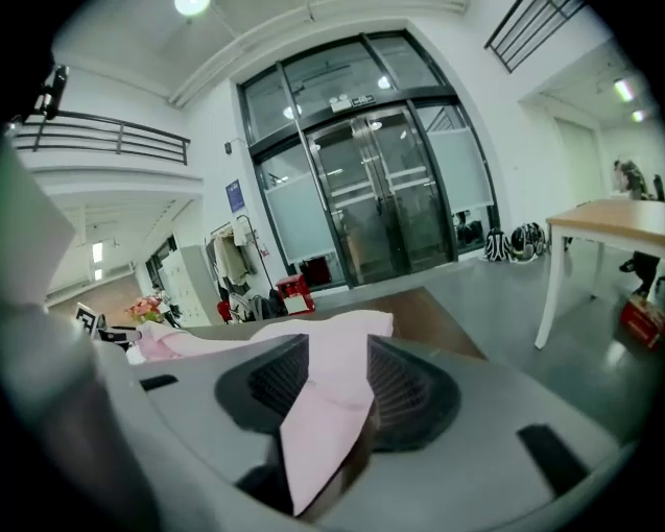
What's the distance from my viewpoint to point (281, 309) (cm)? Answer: 211
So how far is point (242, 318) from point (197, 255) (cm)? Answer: 159
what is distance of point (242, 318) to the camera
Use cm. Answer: 207
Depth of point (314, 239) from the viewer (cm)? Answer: 239
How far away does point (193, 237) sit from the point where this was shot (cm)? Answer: 248
